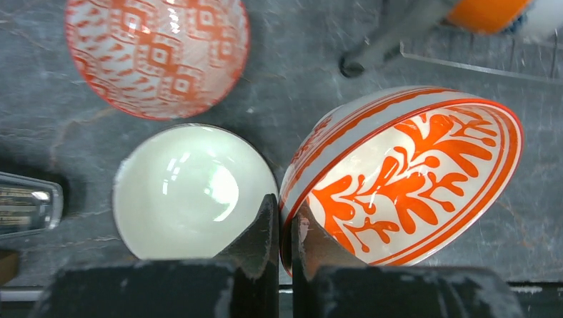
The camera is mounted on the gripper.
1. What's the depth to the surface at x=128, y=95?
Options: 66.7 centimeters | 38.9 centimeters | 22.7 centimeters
22.7 centimeters
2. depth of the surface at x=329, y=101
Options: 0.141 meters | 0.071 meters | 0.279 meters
0.279 meters
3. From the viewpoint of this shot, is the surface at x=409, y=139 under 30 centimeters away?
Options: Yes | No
Yes
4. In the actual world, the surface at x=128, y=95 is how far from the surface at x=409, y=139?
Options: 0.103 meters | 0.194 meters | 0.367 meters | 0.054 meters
0.194 meters
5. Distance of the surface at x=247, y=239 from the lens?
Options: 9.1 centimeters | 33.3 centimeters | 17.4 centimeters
9.1 centimeters
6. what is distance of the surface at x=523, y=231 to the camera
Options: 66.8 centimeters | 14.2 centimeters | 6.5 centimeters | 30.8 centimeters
30.8 centimeters
